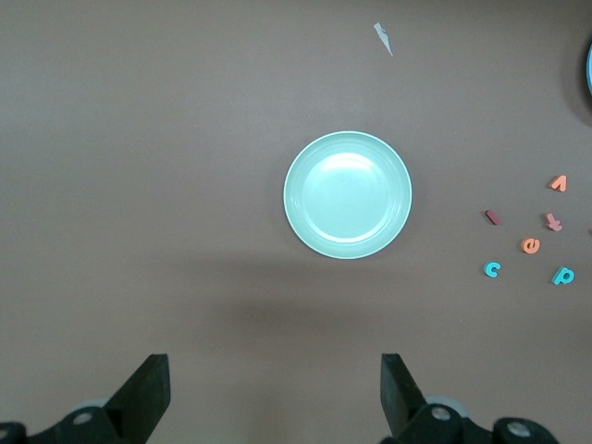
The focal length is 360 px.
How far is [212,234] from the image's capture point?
0.589 meters

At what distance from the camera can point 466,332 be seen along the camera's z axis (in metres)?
0.604

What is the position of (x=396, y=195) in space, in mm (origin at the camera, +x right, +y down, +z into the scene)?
(154, -48, 566)

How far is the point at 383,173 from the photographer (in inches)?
22.34

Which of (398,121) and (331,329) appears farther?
(331,329)

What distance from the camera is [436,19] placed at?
546 millimetres

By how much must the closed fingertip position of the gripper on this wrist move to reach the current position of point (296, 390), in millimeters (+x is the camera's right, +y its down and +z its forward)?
(6, 224, 455)

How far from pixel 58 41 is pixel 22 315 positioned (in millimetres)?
457

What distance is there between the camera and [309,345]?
60.9 cm

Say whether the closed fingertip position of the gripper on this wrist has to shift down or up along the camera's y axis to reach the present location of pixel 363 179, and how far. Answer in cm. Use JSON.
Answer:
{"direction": "up", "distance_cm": 13.6}

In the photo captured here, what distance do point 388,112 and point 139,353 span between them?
1.900 feet

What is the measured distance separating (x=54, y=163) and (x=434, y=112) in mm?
616

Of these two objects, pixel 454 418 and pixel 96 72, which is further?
pixel 96 72

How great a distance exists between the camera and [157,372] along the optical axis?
137 mm

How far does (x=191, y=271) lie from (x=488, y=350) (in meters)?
0.521

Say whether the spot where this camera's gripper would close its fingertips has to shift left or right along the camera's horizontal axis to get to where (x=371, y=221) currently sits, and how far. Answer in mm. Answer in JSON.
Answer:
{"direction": "right", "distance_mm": 127}

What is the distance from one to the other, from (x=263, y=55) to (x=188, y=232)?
0.305 metres

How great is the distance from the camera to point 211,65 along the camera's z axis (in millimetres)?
557

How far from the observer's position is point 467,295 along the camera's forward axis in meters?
0.597

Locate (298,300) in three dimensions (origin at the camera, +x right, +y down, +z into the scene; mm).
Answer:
(-1, 124, 600)

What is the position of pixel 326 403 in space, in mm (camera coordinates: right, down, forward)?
(49, 310, 622)

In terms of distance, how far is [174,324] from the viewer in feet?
1.993

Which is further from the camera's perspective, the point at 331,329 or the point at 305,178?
the point at 331,329

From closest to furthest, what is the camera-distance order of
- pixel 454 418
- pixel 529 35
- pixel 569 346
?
pixel 454 418 → pixel 529 35 → pixel 569 346

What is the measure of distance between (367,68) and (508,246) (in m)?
0.368

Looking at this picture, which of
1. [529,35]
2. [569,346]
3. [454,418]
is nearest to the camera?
[454,418]

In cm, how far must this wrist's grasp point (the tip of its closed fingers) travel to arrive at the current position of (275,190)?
43.3
